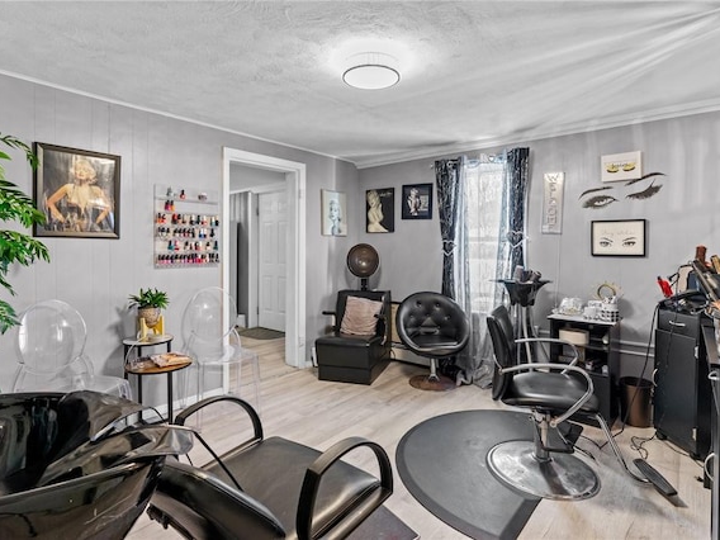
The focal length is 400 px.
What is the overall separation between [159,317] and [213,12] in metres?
2.15

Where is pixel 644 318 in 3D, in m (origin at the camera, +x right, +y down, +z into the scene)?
(2.31, 0.40, 3.21)

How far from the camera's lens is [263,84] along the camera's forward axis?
2643 millimetres

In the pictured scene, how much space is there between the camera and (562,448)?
2650mm

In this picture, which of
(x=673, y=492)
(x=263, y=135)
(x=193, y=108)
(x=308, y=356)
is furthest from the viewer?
(x=308, y=356)

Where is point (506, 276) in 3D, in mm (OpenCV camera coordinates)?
(1445, 69, 3904)

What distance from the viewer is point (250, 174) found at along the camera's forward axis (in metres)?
5.55

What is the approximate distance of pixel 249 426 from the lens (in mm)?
3062

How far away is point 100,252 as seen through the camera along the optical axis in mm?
2922

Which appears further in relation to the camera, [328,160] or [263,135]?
[328,160]

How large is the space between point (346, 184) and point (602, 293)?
305 centimetres

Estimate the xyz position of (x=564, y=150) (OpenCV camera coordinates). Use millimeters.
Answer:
(1865, -1091, 3604)

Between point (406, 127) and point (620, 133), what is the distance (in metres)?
1.79

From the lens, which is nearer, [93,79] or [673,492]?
[673,492]

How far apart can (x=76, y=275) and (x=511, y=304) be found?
11.7 feet

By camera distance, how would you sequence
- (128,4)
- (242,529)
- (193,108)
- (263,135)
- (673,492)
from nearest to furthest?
(242,529) → (128,4) → (673,492) → (193,108) → (263,135)

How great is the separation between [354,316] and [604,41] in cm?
318

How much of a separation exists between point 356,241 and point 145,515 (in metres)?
3.69

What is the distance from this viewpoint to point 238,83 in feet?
8.61

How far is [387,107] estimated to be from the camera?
307 cm

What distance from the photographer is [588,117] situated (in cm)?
326

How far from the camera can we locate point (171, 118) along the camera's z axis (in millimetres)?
3295

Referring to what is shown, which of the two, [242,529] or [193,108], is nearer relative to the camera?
[242,529]
